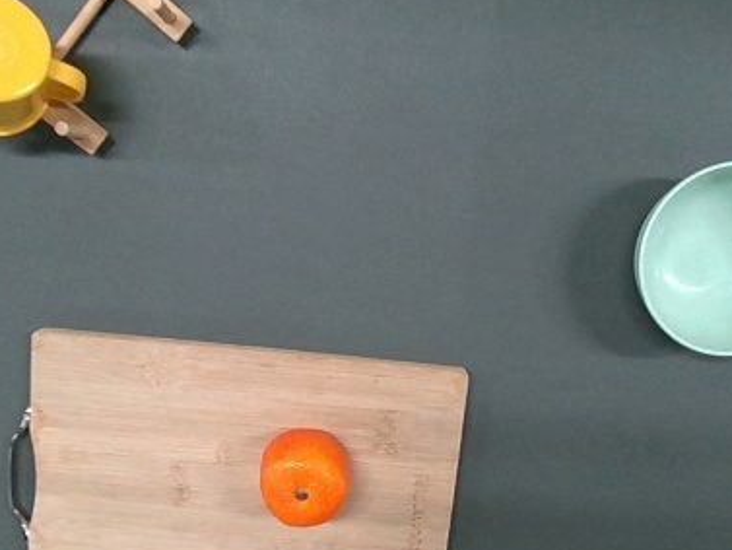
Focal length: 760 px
Straight-line distance, point (129, 465) to the cutting board near (247, 486): 9.4 cm.
From the camera's viewpoint, the farther of the cutting board near (247, 486) and point (43, 61) is the cutting board near (247, 486).
The real-world distance between point (294, 383) and point (604, 500) is approximately 26.5 cm.
